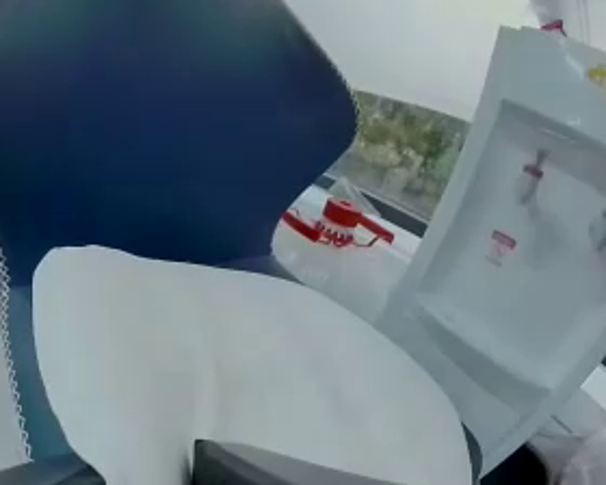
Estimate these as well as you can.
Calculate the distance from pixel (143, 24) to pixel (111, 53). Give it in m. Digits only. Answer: 0.043
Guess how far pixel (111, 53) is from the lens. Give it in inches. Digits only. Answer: 8.7
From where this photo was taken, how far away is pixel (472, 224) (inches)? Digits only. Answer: 19.5
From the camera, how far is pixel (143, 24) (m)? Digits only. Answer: 0.241
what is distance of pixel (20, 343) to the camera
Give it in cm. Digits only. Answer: 19.9
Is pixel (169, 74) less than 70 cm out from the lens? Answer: yes
